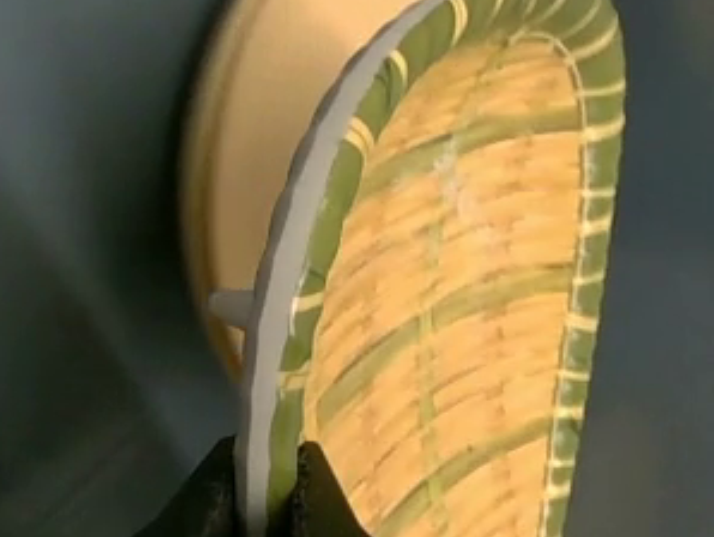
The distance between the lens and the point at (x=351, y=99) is 5.2 inches.
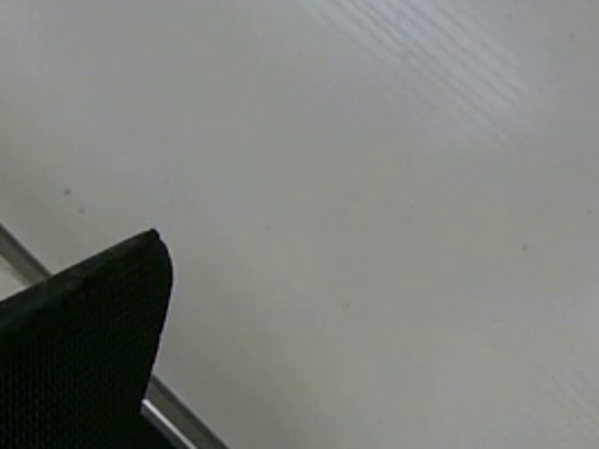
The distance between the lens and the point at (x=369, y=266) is 14.1 inches.
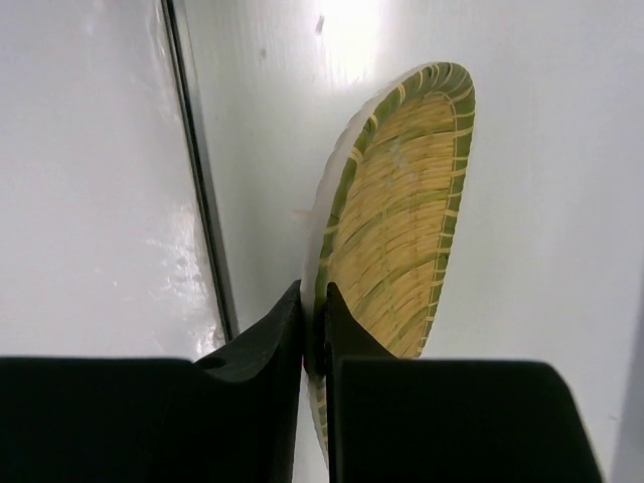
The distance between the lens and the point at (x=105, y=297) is 11.7 inches.
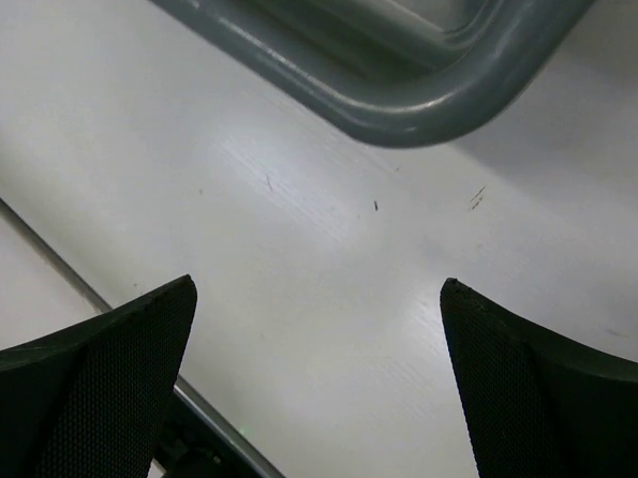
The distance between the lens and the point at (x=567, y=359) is 3.0 inches.
